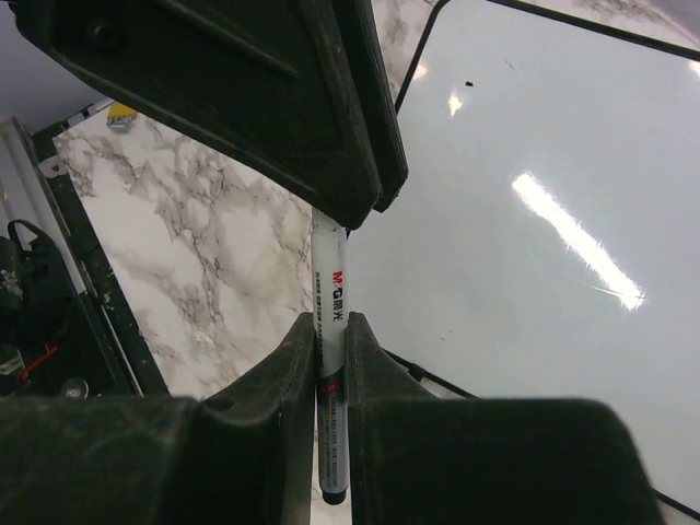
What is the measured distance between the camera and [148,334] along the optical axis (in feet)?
1.442

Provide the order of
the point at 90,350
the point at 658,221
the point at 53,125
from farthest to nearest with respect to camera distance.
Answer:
1. the point at 53,125
2. the point at 90,350
3. the point at 658,221

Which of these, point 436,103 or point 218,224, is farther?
point 218,224

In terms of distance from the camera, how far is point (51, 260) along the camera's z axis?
469mm

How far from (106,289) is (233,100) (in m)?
0.449

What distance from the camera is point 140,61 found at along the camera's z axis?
3.78 inches

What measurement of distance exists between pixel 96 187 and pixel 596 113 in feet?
1.713

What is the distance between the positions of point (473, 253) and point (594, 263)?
0.089m

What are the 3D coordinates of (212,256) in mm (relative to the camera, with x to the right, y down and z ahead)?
(-151, -9, 462)

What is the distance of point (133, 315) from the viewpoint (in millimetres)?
448

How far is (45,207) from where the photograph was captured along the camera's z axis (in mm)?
506

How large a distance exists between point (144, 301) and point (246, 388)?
418 millimetres

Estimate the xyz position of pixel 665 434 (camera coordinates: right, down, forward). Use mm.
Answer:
(236, 128, 320)

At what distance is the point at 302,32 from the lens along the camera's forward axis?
3.43 inches

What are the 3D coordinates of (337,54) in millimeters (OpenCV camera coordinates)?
(-3, -44, 89)

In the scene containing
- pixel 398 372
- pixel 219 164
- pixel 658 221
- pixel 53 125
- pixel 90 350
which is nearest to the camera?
pixel 398 372

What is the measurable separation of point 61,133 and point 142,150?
120mm

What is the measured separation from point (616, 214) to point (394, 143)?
0.890 feet

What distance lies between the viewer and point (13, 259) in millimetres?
368

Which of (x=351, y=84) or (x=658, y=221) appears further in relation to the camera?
(x=658, y=221)

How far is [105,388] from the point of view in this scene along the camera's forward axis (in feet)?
1.373

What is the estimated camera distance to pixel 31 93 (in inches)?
21.33

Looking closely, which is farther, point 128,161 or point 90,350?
point 128,161
